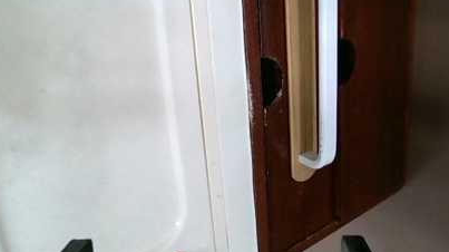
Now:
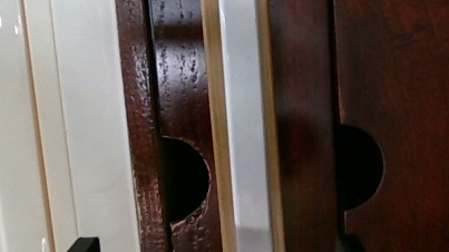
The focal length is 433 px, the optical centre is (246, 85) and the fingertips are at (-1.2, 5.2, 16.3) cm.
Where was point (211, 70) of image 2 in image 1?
[288, 13]
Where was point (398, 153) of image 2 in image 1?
[361, 51]
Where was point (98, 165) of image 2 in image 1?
[229, 80]
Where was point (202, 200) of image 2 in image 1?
[278, 91]
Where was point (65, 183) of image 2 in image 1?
[211, 95]
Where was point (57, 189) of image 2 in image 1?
[206, 99]
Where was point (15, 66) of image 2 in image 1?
[182, 20]
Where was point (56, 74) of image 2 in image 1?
[207, 23]
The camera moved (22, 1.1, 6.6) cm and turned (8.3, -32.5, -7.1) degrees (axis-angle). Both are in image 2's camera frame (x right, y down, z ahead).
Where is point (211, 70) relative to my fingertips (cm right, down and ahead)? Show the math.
Same point in image 1: (288, 13)
Lens distortion: small
With the camera's turn undone = (288, 13) rotated by (-8.3, 32.5, 7.1) degrees = (589, 93)
Parallax in x = 589 - 211 = 378 px
Pixels from centre = 589 - 246 = 343 px
Depth = (focal length · move right - pixels from centre · move ahead) / parallax = (433 · 22 - 343 · 6.6) / 378 = (9526 - 2263.8) / 378 = 7262.2 / 378 = 19.2 cm
Right of the camera = (x - centre x) · depth / focal length = (211 - 246) · 19.2 / 433 = -1.6 cm
Down from the camera = (y - centre y) · depth / focal length = (70 - 85) · 19.2 / 433 = -0.7 cm
Offset = (right, down, depth) - fingertips = (-1.6, -0.7, 19.2) - (-1.2, 5.2, 16.3) = (-0.4, -5.9, 2.9) cm
Between the fingers? no
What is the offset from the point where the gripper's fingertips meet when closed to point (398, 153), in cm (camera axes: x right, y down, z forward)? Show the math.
Same point in image 1: (361, 51)
Lens distortion: small
With the camera's turn undone = (361, 51) rotated by (-8.3, 32.5, 7.1) degrees = (718, 156)
Parallax in x = 718 - 398 = 320 px
Pixels from centre = 718 - 246 = 472 px
Depth = (focal length · move right - pixels from centre · move ahead) / parallax = (433 · 22 - 472 · 6.6) / 320 = (9526 - 3115.2) / 320 = 6410.8 / 320 = 20.0 cm
Right of the camera = (x - centre x) · depth / focal length = (398 - 246) · 20.0 / 433 = 7.0 cm
Down from the camera = (y - centre y) · depth / focal length = (153 - 85) · 20.0 / 433 = 3.1 cm
Offset = (right, down, depth) - fingertips = (7.0, 3.1, 20.0) - (-1.2, 5.2, 16.3) = (8.2, -2.1, 3.7) cm
Between the fingers? no
